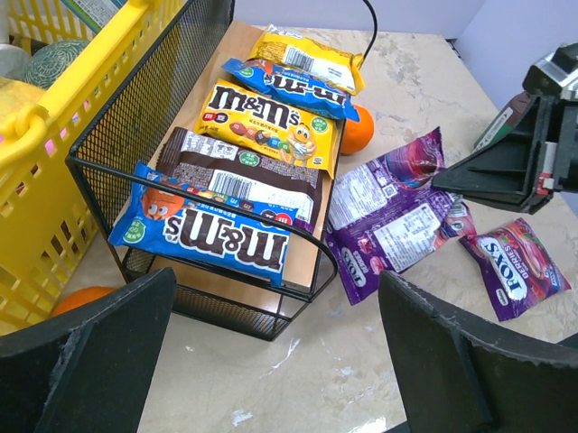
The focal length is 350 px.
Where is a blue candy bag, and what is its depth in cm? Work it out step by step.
Location: (293, 87)
Edge pixels: (226, 63), (356, 110)
Size in pixels = sqrt((356 - 226)**2 + (110 - 63)**2) = 138 px
True size ~ 13.1 cm
Distance = focal length * true size / size in pixels = 350 * 13.1 / 138 = 33.2 cm
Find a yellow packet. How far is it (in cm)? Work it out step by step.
Location: (298, 137)
Edge pixels: (204, 104), (333, 147)
Size in pixels = sqrt((333 - 204)**2 + (147 - 104)**2) = 136 px
True size ~ 12.1 cm
Distance = focal length * true size / size in pixels = 350 * 12.1 / 136 = 31.1 cm
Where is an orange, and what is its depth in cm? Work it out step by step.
Location: (358, 133)
Edge pixels: (353, 152), (364, 107)
Size in pixels = sqrt((364 - 353)**2 + (152 - 107)**2) = 46 px
True size ~ 6.9 cm
Distance = focal length * true size / size in pixels = 350 * 6.9 / 46 = 52.5 cm
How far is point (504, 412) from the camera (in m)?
0.065
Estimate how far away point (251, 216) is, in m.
0.183
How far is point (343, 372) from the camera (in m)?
0.407
